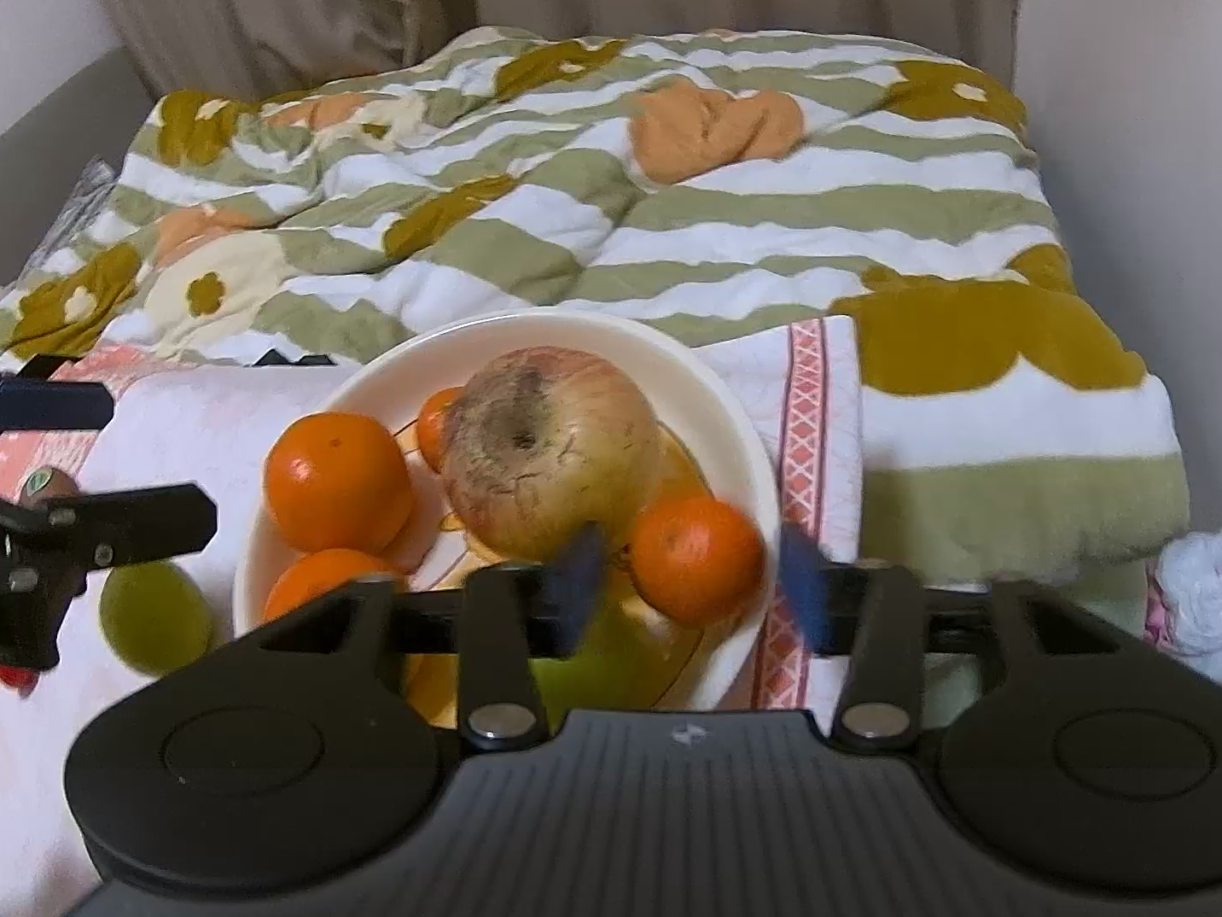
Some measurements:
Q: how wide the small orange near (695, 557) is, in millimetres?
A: 39 mm.
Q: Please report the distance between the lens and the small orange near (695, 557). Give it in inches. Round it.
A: 6 in.
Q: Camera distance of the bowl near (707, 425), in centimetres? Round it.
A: 22 cm.
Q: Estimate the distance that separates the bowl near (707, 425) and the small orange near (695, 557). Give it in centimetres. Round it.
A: 7 cm.
